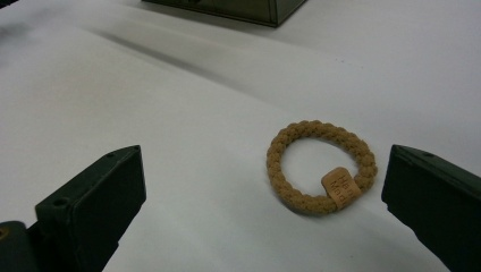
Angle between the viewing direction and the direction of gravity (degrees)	40°
